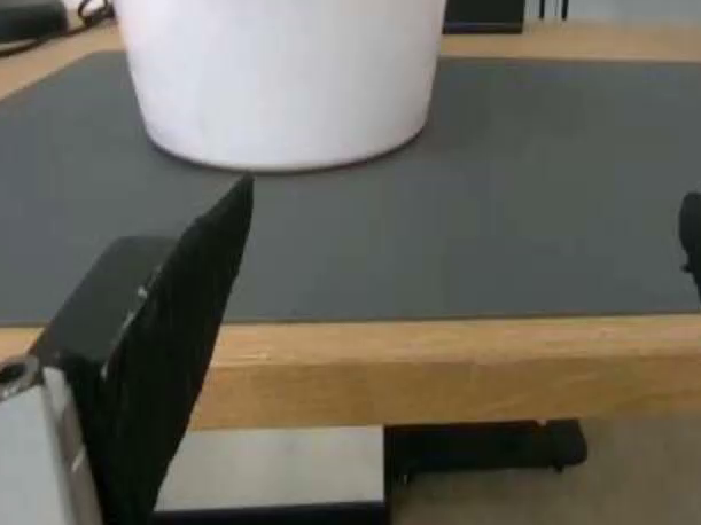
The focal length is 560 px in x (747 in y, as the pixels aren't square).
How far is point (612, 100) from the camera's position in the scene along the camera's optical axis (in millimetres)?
443

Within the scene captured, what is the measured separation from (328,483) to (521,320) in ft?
3.293

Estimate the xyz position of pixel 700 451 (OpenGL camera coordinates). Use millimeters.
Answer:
(846, -345, -1273)

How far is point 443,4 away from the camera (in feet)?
1.121

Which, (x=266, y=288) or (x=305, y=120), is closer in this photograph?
(x=266, y=288)

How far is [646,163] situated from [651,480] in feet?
3.614

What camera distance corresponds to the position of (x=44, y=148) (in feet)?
1.201

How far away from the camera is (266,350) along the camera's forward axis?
21.9 centimetres

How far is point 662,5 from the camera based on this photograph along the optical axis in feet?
9.092

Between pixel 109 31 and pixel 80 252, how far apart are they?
0.487 metres

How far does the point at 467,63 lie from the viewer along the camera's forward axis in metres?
0.549

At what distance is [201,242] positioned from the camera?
4.52 inches

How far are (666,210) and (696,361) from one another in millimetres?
100

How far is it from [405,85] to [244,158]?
0.100 m

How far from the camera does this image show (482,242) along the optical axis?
0.871ft

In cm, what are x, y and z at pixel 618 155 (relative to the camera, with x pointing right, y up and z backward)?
(17.7, 5.3, -34.6)

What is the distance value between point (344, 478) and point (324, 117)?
0.933 metres

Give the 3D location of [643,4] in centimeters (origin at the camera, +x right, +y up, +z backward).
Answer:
(158.6, 105.4, -278.3)

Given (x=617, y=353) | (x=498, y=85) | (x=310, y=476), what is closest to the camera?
(x=617, y=353)

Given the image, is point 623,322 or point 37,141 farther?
point 37,141

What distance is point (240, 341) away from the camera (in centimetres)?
22.4

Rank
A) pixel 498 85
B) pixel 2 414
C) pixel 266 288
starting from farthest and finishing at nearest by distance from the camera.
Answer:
pixel 498 85 → pixel 266 288 → pixel 2 414

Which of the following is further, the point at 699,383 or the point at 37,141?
the point at 37,141
